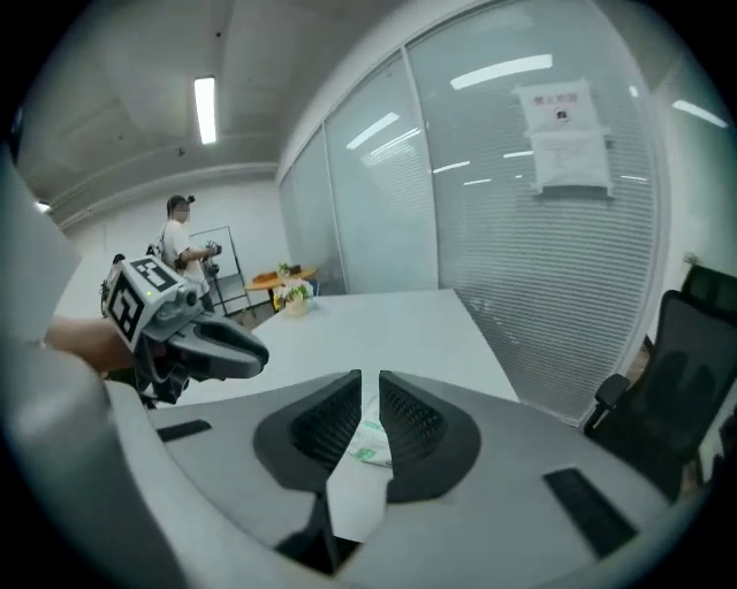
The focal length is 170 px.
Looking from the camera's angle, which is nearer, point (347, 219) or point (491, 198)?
point (491, 198)

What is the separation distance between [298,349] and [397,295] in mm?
623

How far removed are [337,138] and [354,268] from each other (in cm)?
133.6

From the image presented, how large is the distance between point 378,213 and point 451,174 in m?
0.638

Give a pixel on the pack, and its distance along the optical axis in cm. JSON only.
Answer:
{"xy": [371, 444], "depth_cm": 25.3}

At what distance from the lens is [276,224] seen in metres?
3.736

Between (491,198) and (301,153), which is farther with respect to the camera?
(301,153)

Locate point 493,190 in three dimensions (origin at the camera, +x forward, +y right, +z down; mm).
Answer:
(636, 569, -464)

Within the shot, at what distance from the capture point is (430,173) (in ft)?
2.789

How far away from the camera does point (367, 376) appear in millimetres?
437

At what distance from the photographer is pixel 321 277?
261.2 centimetres

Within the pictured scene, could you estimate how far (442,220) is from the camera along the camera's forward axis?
89.5cm

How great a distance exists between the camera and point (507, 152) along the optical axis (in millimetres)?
518

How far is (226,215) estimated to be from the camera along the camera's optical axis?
289.5 cm

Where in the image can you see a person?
(180, 246)

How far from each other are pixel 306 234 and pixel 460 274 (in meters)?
2.467

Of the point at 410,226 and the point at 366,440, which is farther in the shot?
the point at 410,226

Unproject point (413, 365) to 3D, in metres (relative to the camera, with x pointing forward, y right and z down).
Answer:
(0.456, 0.123, 0.208)

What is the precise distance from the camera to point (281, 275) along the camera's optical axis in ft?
8.026
